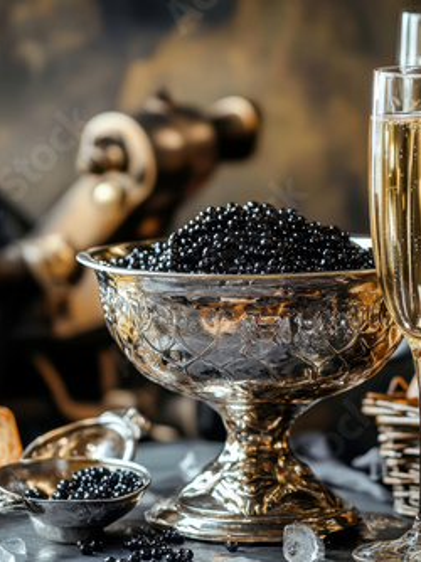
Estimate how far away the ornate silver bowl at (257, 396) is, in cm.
104.1
